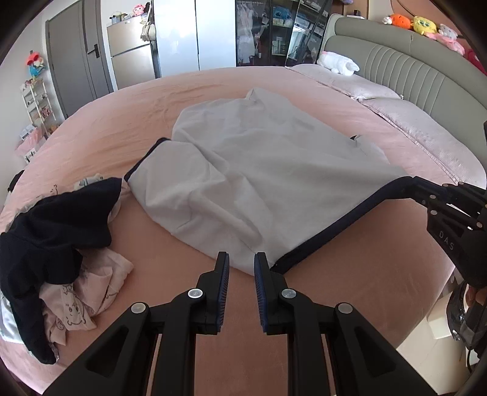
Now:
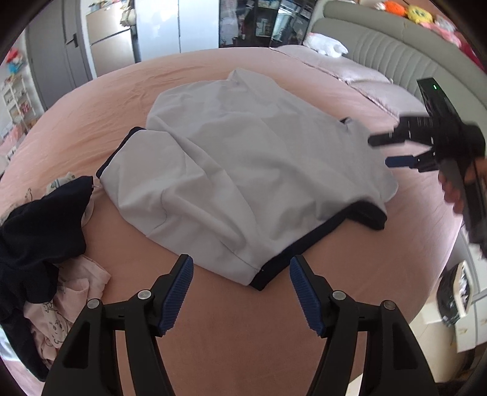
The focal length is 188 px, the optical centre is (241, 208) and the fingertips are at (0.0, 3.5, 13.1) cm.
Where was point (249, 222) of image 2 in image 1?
[266, 223]
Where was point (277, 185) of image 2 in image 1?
[292, 192]
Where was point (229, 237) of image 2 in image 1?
[247, 235]
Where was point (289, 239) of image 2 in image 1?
[301, 238]
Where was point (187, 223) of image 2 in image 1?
[210, 223]
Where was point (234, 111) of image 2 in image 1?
[253, 128]
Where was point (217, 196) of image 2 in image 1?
[238, 199]
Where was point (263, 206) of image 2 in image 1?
[279, 209]
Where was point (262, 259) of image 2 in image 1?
[276, 255]
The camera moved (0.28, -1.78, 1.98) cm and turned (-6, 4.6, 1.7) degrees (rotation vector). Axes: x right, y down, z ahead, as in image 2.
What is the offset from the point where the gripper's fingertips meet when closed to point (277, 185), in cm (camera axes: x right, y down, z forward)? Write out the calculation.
Same point in image 1: (292, 192)
Lens distortion: small
Corrected for the turn = (292, 192) rotated by (6, -4.6, -1.7) degrees = (276, 171)
Disparity in y = 171 - 185 = -14 px
Pixels from centre = 171 - 208 = -37 px
Depth = (focal length · move down - pixels from centre · move ahead) / disparity = (188 · (-1.78) - (-37) · 1.98) / (-14) = (-334.64 - (-73.26)) / (-14) = -261.38 / (-14) = 18.7 cm
Right of the camera = (x - centre x) · depth / focal length = (277 - 241) · 18.7 / 188 = 3.6 cm
Down from the camera = (y - centre y) · depth / focal length = (185 - 208) · 18.7 / 188 = -2.3 cm
Offset = (right, down, depth) - fingertips = (3.6, -2.3, 18.7) - (0.0, 3.5, 13.1) = (3.6, -5.8, 5.6) cm
If I closed now, would that point be between the fingertips? no
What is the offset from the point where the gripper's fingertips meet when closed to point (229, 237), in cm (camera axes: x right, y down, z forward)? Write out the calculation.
Same point in image 1: (247, 235)
Lens distortion: small
Corrected for the turn = (247, 235) rotated by (6, -4.6, -1.7) degrees = (232, 215)
Disparity in y = 215 - 237 = -22 px
Pixels from centre = 215 - 208 = 7 px
Depth = (focal length · move down - pixels from centre · move ahead) / disparity = (188 · (-1.78) - 7 · 1.98) / (-22) = (-334.64 - 13.86) / (-22) = -348.5 / (-22) = 15.8 cm
Right of the camera = (x - centre x) · depth / focal length = (229 - 241) · 15.8 / 188 = -1.0 cm
Down from the camera = (y - centre y) · depth / focal length = (237 - 208) · 15.8 / 188 = 2.4 cm
Offset = (right, down, depth) - fingertips = (-1.0, 2.4, 15.8) - (0.0, 3.5, 13.1) = (-1.0, -1.1, 2.7) cm
If I closed now, would that point be between the fingertips? no
